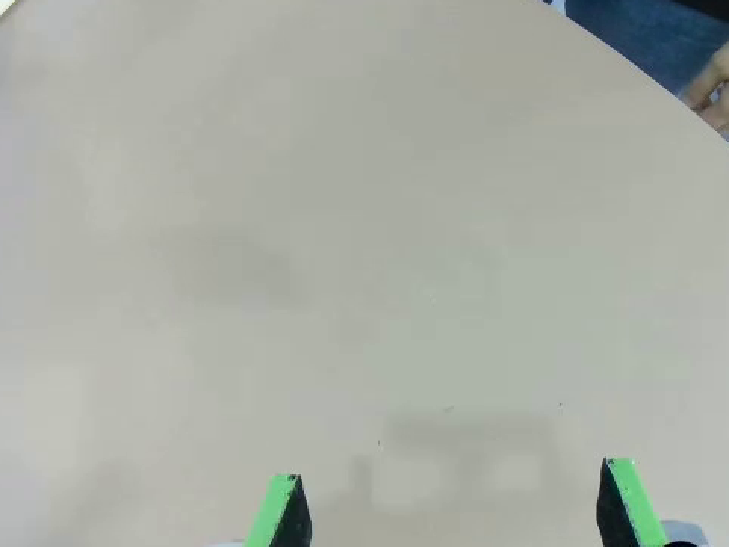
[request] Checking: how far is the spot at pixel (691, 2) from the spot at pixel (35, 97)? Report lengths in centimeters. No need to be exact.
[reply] Around 47 centimeters, point to point.
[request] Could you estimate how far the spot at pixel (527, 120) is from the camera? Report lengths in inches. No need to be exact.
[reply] I'd say 12 inches.
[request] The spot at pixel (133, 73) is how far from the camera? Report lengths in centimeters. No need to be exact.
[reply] Depth: 30 centimeters.
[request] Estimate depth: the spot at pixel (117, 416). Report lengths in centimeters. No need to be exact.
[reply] About 25 centimeters.
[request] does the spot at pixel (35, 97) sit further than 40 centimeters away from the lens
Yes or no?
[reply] No.
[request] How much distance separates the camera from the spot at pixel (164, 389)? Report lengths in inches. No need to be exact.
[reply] 10 inches or so.
